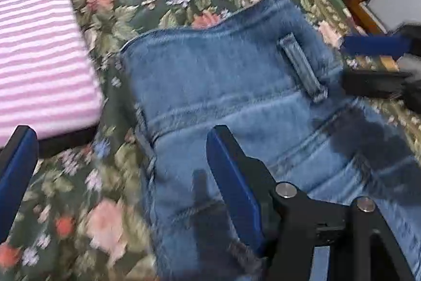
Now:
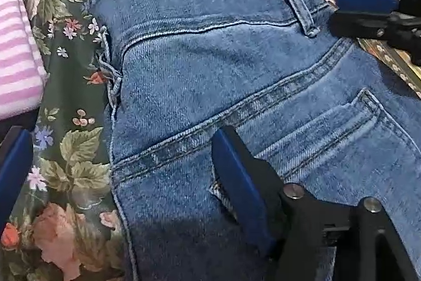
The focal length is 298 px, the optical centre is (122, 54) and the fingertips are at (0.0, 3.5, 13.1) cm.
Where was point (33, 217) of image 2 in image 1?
[88, 210]
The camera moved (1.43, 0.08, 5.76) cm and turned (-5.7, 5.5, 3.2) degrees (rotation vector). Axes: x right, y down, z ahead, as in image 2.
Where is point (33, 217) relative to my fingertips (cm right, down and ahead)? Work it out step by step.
Match in image 1: (88, 210)
Lens distortion: too large to triangulate
Depth ≈ 16.0 cm
Right of the camera ≈ -5.6 cm
Down from the camera ≈ 10.1 cm
From the fingertips = (right, down, depth) - fingertips = (-5.6, 10.1, 16.0) - (0.0, 3.5, 13.1) = (-5.6, 6.6, 2.9) cm
Would the fingertips close on that exact spot? no
